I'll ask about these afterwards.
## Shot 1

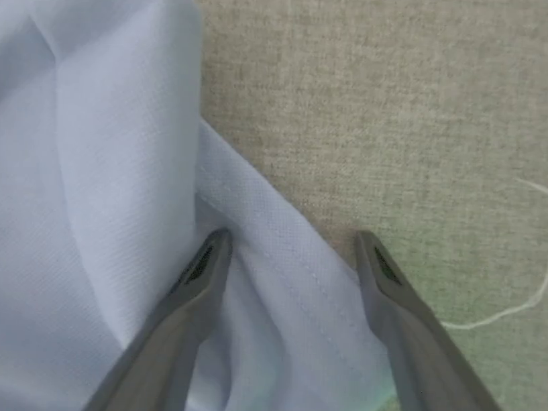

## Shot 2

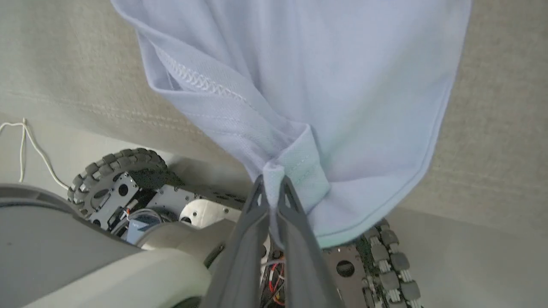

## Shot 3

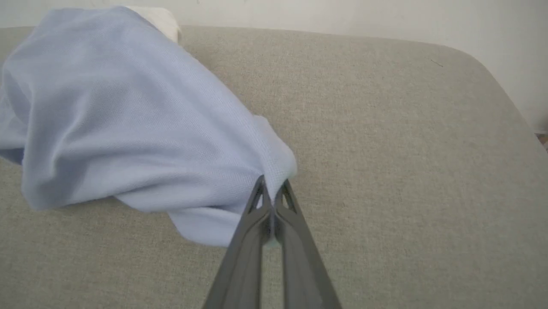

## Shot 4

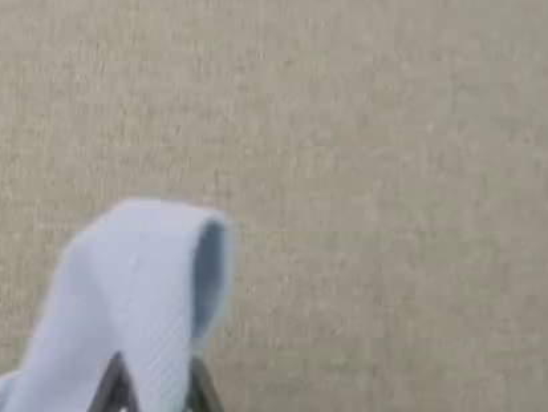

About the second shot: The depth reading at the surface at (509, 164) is nine centimetres.
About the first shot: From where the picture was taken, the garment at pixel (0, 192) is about ten centimetres away.
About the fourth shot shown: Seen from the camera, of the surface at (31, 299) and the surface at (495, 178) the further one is the surface at (495, 178).
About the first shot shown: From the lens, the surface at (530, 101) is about nine centimetres away.
